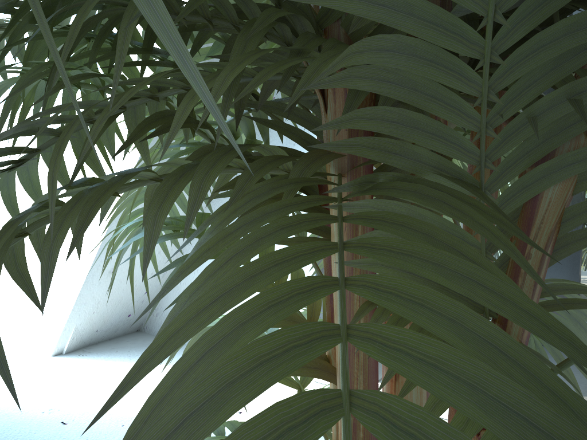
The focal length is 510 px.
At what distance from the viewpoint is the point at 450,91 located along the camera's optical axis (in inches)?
8.9

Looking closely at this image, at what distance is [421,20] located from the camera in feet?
0.65

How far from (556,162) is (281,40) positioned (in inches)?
6.8

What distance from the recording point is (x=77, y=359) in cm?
208

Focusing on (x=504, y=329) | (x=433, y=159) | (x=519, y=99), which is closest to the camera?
(x=519, y=99)

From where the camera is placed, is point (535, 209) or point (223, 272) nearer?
point (223, 272)

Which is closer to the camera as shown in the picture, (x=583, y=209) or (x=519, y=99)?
(x=519, y=99)

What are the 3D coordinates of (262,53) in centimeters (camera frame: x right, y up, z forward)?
(-1, 7, 23)

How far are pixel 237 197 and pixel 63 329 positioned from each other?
2040 mm

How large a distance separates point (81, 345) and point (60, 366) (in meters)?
0.20

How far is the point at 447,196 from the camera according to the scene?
0.73 feet

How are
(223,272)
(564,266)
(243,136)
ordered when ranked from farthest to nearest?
(564,266), (243,136), (223,272)

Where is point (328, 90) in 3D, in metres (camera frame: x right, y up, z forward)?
(0.02, 0.08, 0.30)

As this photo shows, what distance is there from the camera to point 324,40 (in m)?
0.27

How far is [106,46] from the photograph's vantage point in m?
0.45

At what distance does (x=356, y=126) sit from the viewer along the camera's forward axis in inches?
8.8

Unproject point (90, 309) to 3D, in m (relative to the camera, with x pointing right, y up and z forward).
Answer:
(-0.83, -0.37, 2.07)

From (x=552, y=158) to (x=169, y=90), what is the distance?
20cm

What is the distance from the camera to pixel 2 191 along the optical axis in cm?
34

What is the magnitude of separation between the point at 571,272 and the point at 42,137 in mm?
1379

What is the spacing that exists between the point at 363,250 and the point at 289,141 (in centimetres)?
168

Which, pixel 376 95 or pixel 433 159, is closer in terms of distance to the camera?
pixel 433 159

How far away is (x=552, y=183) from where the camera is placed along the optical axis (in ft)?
0.82
